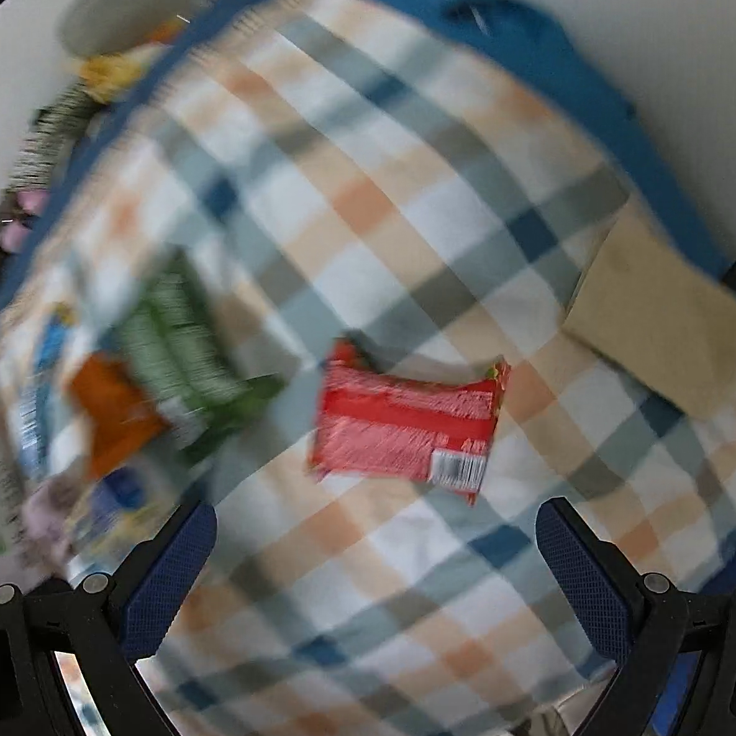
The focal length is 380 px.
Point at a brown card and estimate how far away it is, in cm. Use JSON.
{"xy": [665, 329], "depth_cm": 18.4}
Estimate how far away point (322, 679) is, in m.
0.217
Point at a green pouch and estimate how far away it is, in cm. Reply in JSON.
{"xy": [173, 348], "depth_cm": 19.8}
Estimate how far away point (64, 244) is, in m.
0.257
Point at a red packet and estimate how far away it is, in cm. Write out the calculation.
Location: (410, 422)
Opposite edges: (320, 406), (493, 433)
Apparent span = √((493 - 320)² + (433 - 406)²) = 175 px
True span ≈ 9.5 cm
Depth = focal length · true span / apparent span = 380 · 9.5 / 175 = 20.6 cm
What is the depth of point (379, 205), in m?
0.211
